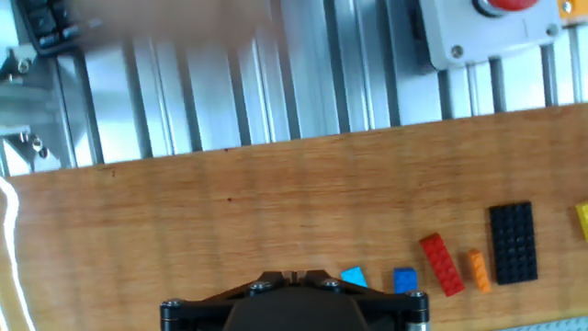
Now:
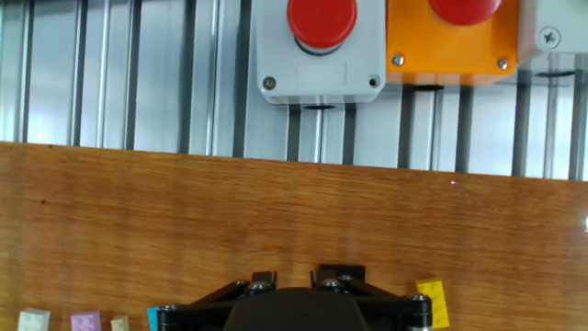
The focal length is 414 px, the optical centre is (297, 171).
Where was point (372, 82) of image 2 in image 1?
[548, 31]
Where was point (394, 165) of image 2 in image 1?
[542, 104]
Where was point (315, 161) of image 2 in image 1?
[469, 115]
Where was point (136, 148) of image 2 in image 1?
[303, 135]
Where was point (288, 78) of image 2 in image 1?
[473, 43]
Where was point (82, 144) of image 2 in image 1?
[253, 142]
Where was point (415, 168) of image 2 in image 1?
[562, 104]
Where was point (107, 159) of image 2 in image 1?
[279, 151]
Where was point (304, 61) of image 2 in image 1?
[485, 24]
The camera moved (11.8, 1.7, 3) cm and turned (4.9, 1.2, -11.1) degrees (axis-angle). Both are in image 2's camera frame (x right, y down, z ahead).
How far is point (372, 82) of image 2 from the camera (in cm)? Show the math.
Match in image 1: (548, 31)
Lens distortion: small
Corrected for the turn = (548, 31) rotated by (-4.9, -1.2, 11.1) degrees = (550, 119)
Parallax in x = 550 - 372 = 178 px
Pixels from centre = 550 - 297 = 253 px
Depth = (focal length * move right - pixels from centre * move ahead) / parallax = (414 * 11.8 - 253 * 3) / 178 = (4885.2 - 759) / 178 = 4126.2 / 178 = 23.2 cm
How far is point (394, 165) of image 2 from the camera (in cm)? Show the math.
Match in image 1: (542, 104)
Lens distortion: small
Corrected for the turn = (542, 104) rotated by (-4.9, -1.2, 11.1) degrees = (534, 187)
Parallax in x = 534 - 394 = 140 px
Pixels from centre = 534 - 297 = 237 px
Depth = (focal length * move right - pixels from centre * move ahead) / parallax = (414 * 11.8 - 237 * 3) / 140 = (4885.2 - 711) / 140 = 4174.2 / 140 = 29.8 cm
